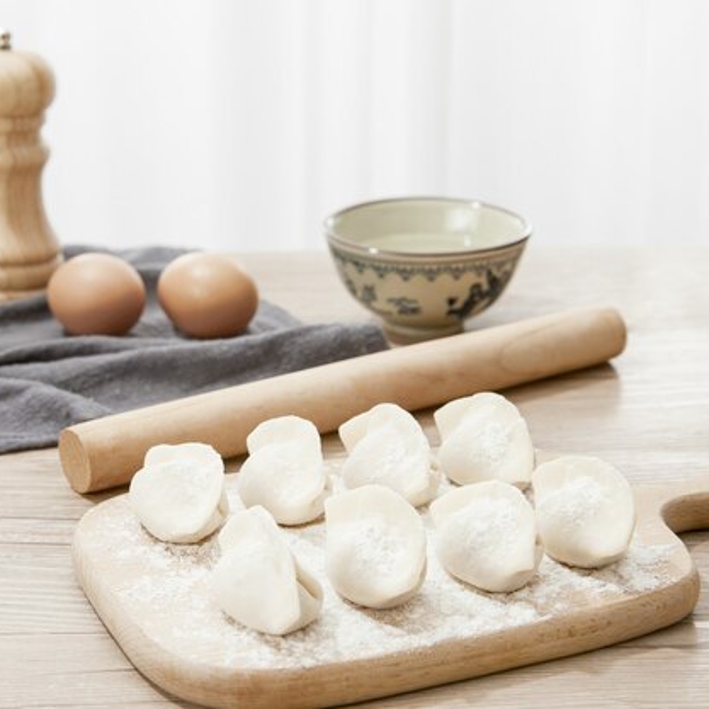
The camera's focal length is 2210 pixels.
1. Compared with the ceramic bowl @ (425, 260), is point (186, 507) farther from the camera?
No
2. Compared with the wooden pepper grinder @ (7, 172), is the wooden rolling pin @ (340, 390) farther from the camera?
No
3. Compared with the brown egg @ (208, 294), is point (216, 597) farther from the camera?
No
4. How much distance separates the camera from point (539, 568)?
97.7 centimeters
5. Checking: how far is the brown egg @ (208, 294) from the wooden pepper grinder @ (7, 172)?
15.2 centimeters
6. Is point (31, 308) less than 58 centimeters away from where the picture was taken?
No
